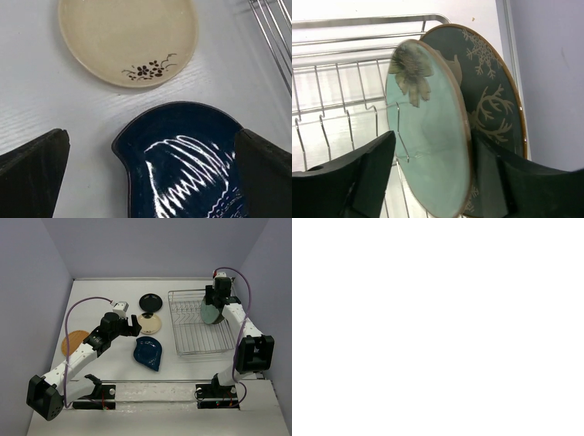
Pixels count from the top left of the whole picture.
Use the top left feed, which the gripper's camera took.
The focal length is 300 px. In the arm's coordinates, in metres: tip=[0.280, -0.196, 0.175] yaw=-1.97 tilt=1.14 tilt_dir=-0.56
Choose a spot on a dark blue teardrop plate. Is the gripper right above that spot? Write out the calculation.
Dark blue teardrop plate: at (180, 188)
Where the gripper would land: (104, 150)
Gap right in the image ≈ 0.073 m
Gap up in the image ≈ -0.037 m
Image right, in the arm's axes = (cos(yaw), sin(yaw)) = (cos(-1.97), sin(-1.97)) = (-0.389, -0.921)
Image up, in the arm's axes = (-sin(yaw), cos(yaw)) = (0.921, -0.389)
Move = gap right × image right + gap up × image up = 0.073 × (-0.389, -0.921) + (-0.037) × (0.921, -0.389) = (-0.062, -0.053) m
Goal = tip + move = (0.280, -0.196) + (-0.062, -0.053) = (0.218, -0.249) m
Length of the move = √((-0.062)² + (-0.053)²) = 0.082 m
Lined up (within 0.02 m)? 0.082 ≥ 0.02, so no
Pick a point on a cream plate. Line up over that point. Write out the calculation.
Cream plate: at (127, 19)
Where the gripper would land: (104, 150)
Gap right in the image ≈ 0.019 m
Gap up in the image ≈ 0.142 m
Image right, in the arm's axes = (cos(yaw), sin(yaw)) = (cos(-1.97), sin(-1.97)) = (-0.389, -0.921)
Image up, in the arm's axes = (-sin(yaw), cos(yaw)) = (0.921, -0.389)
Move = gap right × image right + gap up × image up = 0.019 × (-0.389, -0.921) + 0.142 × (0.921, -0.389) = (0.123, -0.073) m
Goal = tip + move = (0.280, -0.196) + (0.123, -0.073) = (0.403, -0.269) m
Length of the move = √(0.123² + (-0.073)²) = 0.143 m
Lined up to begin with (within 0.02 m)? 0.143 ≥ 0.02, so no
